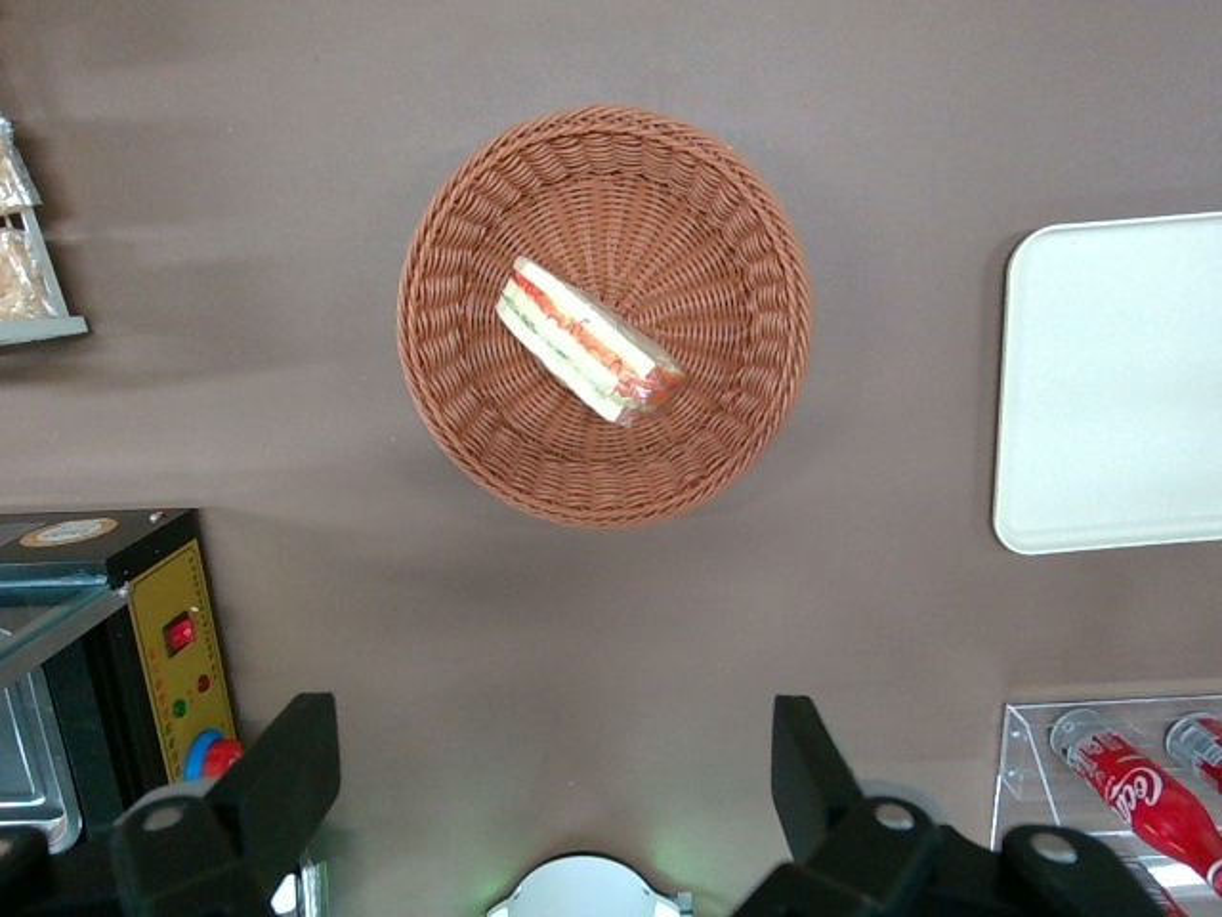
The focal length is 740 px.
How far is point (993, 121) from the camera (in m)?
0.541
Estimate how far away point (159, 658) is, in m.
0.546
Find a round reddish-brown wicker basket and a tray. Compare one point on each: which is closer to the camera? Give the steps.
Round reddish-brown wicker basket: pixel (638, 209), depth ~ 54.0 cm
Tray: pixel (1110, 428), depth ~ 60.0 cm
Depths: 54.0 < 60.0
Closer to the camera: round reddish-brown wicker basket
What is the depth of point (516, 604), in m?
0.640
